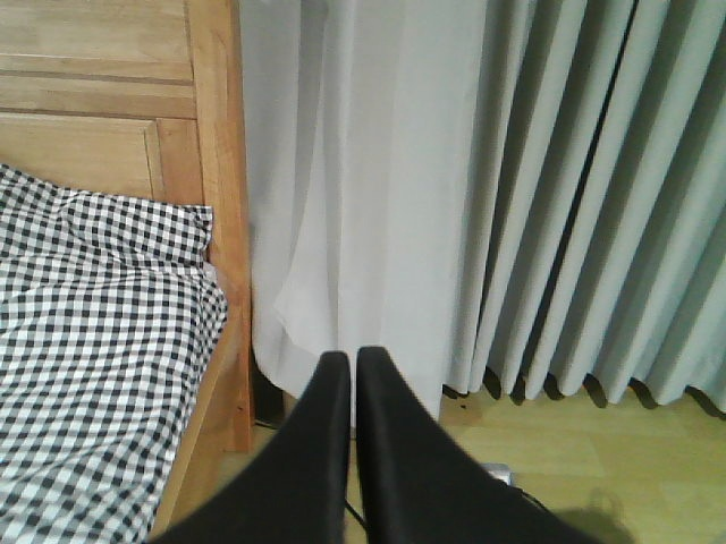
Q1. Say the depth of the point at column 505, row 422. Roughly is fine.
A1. 138 centimetres

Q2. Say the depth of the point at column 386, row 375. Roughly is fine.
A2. 10 centimetres

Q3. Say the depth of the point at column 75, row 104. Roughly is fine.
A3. 87 centimetres

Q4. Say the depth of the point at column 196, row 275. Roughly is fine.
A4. 91 centimetres

